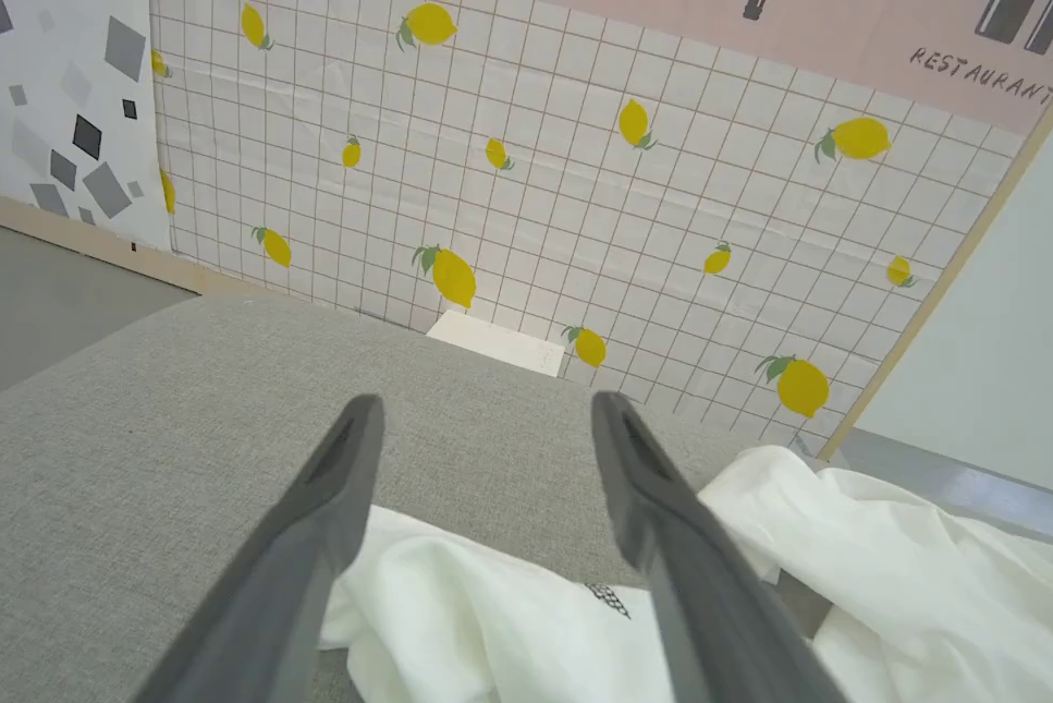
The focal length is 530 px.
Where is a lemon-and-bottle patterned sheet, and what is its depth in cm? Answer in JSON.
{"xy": [548, 167], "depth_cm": 79.6}
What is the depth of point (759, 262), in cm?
77.9
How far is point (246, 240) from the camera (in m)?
0.999
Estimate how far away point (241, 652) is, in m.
0.061
